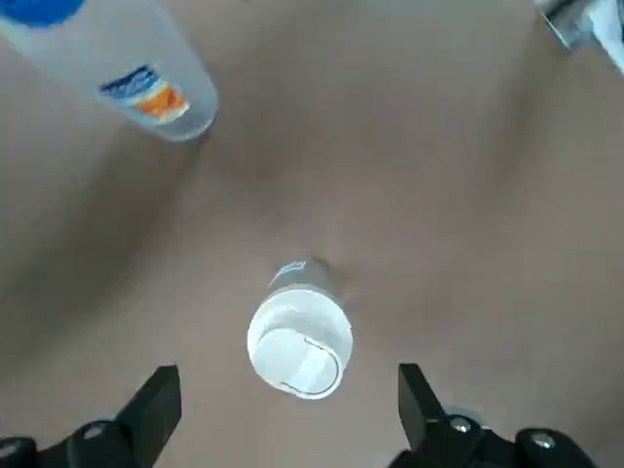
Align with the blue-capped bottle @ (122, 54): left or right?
Left
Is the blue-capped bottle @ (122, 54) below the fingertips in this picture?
No
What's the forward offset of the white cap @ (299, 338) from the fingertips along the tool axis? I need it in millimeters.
22 mm
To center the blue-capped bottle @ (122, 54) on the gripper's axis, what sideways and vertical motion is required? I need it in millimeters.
Left by 112 mm / up by 159 mm
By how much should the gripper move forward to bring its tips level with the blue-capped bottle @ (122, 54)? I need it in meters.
0.099 m
